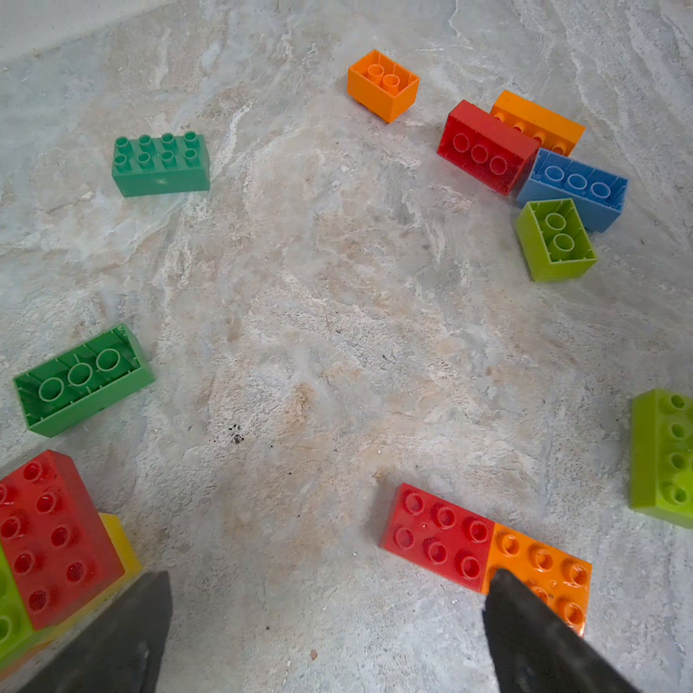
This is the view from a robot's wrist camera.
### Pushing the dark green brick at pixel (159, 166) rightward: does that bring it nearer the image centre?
Yes

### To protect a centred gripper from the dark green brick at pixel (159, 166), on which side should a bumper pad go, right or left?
Left

